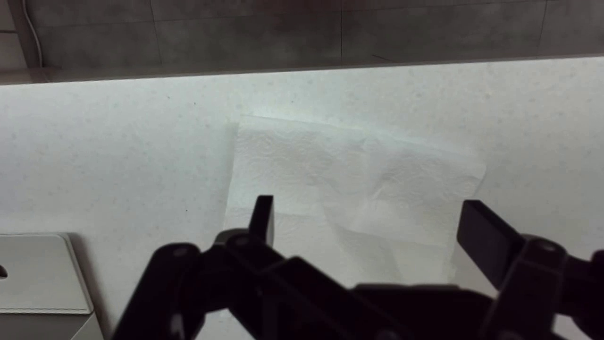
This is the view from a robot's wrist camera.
Estimate how far from the lens the spot at pixel 513,72 is. 28.2 cm
Using depth, how far is the spot at pixel 510,251 from the spot at pixel 124,51? 131.2 cm
Range to the spot at pixel 510,251? 12.4 cm
Say how far the spot at pixel 513,72 is from the spot at pixel 455,184. 10.3 cm
Next, the distance between the spot at pixel 175,29 and the spot at pixel 262,102. 98.9 cm
Compute the depth of the spot at pixel 124,51 in camera coordinates. 116.2 cm
closest to cam between the spot at pixel 455,184 and the spot at pixel 510,260? the spot at pixel 510,260
